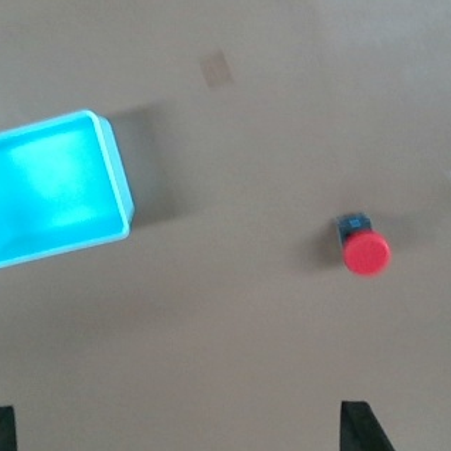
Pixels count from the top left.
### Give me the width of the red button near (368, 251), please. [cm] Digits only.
3.9

